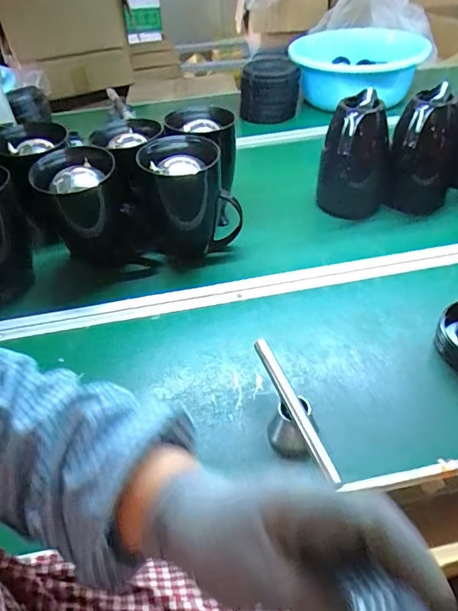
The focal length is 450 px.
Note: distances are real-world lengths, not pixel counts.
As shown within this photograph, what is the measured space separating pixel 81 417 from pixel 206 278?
21.24 inches

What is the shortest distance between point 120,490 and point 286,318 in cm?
48.9

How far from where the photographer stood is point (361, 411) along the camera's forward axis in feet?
1.86

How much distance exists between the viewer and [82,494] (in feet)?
0.82

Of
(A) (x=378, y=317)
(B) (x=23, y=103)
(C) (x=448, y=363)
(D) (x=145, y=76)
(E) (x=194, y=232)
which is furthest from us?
(D) (x=145, y=76)

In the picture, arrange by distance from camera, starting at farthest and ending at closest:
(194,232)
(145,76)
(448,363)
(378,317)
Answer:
(145,76) → (194,232) → (378,317) → (448,363)

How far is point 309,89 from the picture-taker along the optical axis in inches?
49.96

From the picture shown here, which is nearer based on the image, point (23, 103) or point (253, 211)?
point (253, 211)

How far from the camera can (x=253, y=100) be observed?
120.5cm

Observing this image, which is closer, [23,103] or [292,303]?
[292,303]

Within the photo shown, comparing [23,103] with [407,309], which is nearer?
[407,309]

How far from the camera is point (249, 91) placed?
1193 mm

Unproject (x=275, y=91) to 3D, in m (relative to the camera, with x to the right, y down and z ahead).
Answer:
(0.125, -0.579, 1.224)

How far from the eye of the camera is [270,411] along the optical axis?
57.7cm

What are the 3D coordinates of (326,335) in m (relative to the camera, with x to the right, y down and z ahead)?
(0.145, 0.044, 0.673)

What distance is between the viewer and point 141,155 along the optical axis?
732mm

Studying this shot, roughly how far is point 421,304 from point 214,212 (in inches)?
14.91

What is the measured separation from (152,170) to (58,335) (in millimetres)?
298

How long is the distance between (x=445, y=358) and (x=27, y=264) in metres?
0.67

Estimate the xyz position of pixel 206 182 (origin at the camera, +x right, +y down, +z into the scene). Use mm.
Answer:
(-37, -199, 733)

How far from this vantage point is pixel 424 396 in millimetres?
582

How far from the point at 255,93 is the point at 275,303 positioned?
73.0 cm

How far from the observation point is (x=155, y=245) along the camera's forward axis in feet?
2.67
